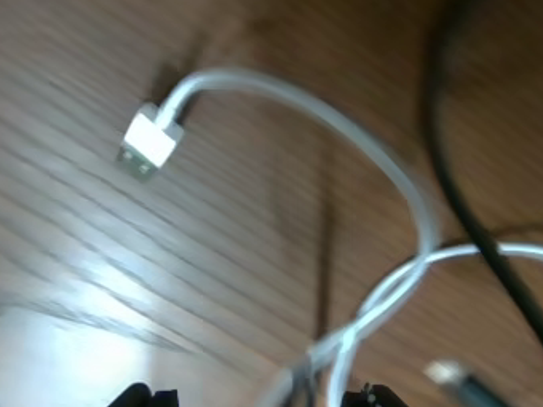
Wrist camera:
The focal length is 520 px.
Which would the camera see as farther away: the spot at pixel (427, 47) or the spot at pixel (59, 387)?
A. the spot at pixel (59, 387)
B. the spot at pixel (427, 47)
A
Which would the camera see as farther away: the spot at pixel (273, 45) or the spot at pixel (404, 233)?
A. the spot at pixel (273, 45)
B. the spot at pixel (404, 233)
B
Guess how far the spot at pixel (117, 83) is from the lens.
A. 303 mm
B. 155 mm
B
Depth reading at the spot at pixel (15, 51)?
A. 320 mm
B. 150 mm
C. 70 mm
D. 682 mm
B
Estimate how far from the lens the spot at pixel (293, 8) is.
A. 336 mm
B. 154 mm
B
